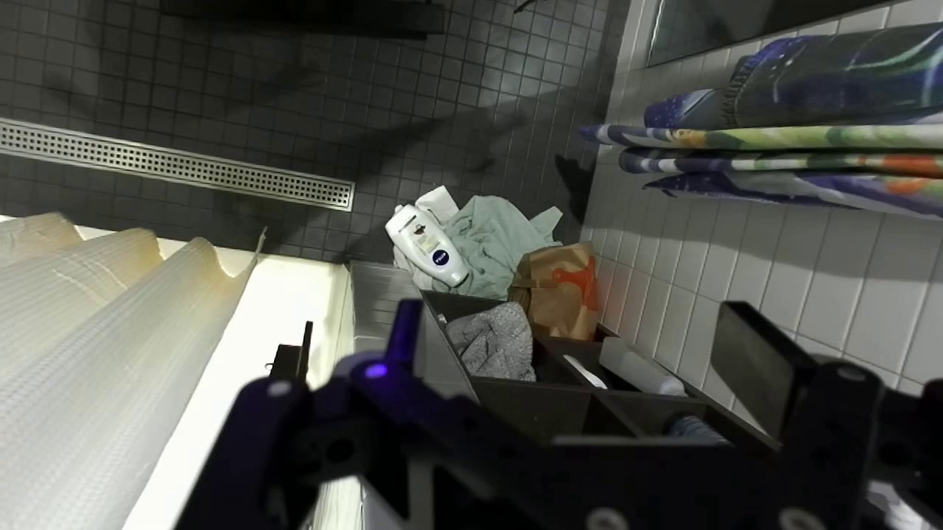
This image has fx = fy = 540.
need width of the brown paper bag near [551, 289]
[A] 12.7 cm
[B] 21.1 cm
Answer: B
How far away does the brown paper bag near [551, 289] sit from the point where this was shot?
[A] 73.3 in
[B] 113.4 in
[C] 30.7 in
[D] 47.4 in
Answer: D
